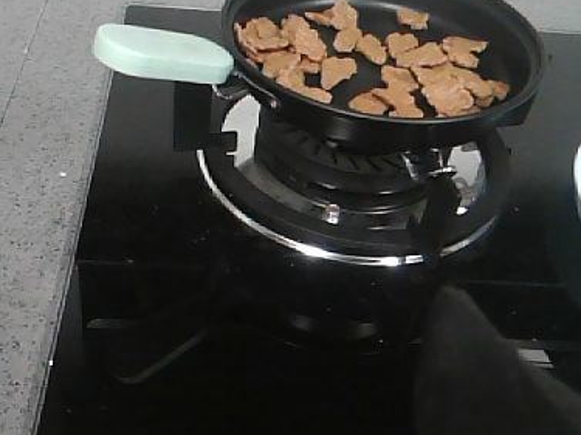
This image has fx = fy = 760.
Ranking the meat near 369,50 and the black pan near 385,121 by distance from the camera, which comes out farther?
meat
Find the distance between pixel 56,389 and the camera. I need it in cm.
31.6
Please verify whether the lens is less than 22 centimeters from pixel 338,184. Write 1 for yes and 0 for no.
0
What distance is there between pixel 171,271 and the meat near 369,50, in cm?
16.1
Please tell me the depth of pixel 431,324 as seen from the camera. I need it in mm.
117
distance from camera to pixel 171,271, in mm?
372
